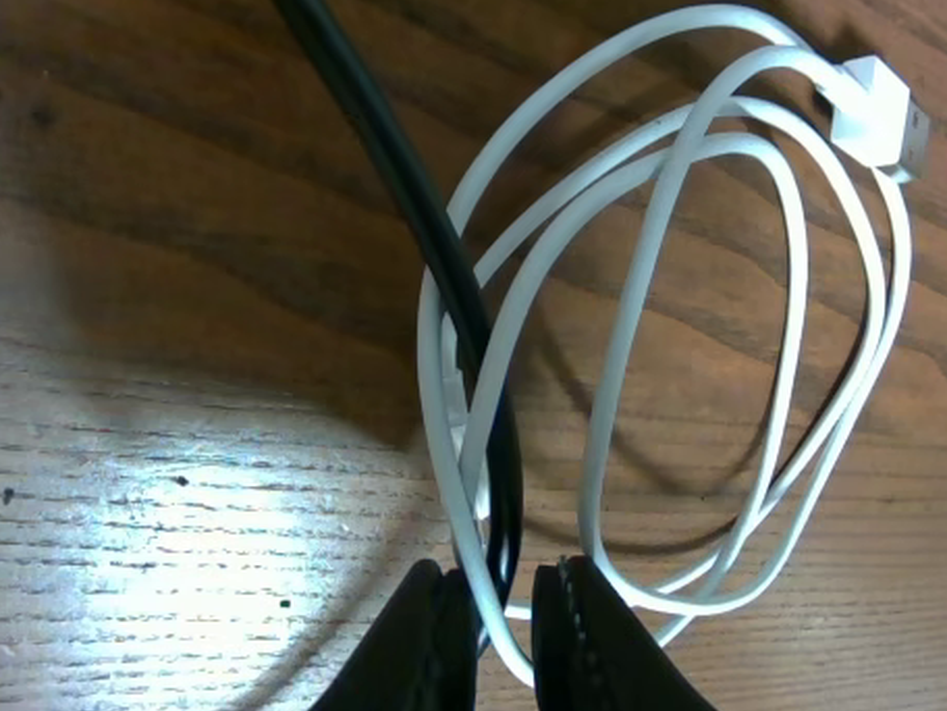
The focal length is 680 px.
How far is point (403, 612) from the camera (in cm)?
7.4
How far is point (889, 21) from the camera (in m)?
0.114
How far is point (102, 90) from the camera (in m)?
0.079
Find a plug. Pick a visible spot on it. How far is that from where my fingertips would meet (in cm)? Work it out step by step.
Where the fingertips would meet: at (491, 593), depth ≈ 9.5 cm
Plug: at (881, 127), depth ≈ 11.2 cm
Forward = object depth - fingertip depth = 11.2 - 9.5 = 1.7 cm
Right of the fingertips ≈ 6.5 cm
Down from the fingertips ≈ -7.2 cm
Distance = √(forward² + right² + down²) = √(1.7² + 6.5² + (-7.2)²) = 9.8 cm
